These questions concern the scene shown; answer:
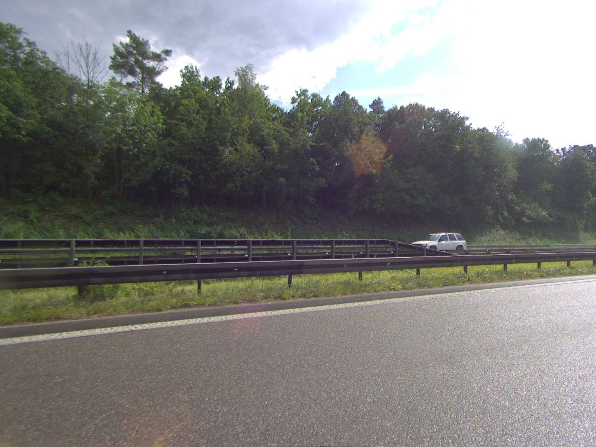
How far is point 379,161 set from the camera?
42868 mm

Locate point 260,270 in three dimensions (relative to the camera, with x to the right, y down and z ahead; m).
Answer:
(-0.77, 0.93, 7.71)

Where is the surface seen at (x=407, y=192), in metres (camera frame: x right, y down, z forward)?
(13.99, -3.77, 45.82)

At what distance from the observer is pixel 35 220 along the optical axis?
92.5ft

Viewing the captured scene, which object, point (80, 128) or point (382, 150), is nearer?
point (80, 128)

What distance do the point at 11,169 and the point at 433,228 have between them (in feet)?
139

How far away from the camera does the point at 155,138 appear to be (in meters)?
34.2

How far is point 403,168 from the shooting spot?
46.5m

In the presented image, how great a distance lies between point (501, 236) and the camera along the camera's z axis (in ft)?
164

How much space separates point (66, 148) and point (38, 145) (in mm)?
1866

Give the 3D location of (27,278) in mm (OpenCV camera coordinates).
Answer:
(-4213, 824, 6050)

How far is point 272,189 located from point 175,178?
407 inches

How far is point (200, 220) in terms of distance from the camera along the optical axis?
33794mm

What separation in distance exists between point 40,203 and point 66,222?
12.5 ft

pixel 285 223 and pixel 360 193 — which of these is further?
pixel 360 193

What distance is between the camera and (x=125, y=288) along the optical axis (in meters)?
7.51

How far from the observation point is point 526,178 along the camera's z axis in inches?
2586

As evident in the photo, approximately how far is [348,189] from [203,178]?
1612 cm

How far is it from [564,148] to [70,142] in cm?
7589

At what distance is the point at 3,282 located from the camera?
589 centimetres

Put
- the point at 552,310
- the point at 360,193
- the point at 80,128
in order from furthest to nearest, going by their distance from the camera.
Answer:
the point at 360,193, the point at 80,128, the point at 552,310

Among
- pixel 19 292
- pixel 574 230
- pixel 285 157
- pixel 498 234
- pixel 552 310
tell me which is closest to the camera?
pixel 552 310

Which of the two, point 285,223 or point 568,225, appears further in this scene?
point 568,225
